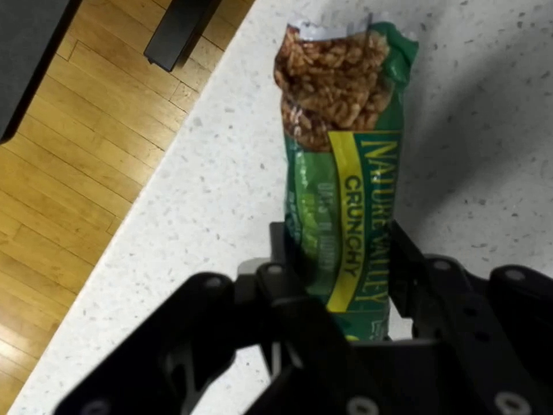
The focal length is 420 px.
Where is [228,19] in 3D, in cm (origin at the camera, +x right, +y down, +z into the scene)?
(-11.2, -43.8, 97.2)

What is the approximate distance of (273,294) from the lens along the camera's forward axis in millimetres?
111

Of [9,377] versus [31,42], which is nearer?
[31,42]

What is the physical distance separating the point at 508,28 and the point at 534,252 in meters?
0.101

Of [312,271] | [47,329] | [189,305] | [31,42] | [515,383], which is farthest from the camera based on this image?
[47,329]

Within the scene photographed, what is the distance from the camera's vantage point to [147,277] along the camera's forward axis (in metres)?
0.211

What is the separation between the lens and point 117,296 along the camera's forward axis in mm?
215

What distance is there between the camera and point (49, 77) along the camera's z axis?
3.315 feet

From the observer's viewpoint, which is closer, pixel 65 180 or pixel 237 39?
pixel 237 39

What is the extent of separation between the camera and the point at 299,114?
0.455ft

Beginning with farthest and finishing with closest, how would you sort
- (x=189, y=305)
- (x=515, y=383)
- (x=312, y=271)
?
(x=312, y=271)
(x=189, y=305)
(x=515, y=383)

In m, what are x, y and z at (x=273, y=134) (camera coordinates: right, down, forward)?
(-0.002, -0.032, 0.185)

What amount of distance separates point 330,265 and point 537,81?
0.115 m

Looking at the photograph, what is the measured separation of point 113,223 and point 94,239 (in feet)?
0.254

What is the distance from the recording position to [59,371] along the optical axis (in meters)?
0.232

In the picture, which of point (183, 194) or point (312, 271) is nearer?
point (312, 271)

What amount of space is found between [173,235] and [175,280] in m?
0.025

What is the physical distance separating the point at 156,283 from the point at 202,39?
89.3 centimetres

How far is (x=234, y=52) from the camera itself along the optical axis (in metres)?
0.173

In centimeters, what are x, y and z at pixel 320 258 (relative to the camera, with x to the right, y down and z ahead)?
(1.6, 1.8, 15.1)

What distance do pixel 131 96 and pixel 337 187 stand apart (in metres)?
1.004

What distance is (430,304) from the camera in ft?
0.372

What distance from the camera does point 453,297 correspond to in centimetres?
10.5
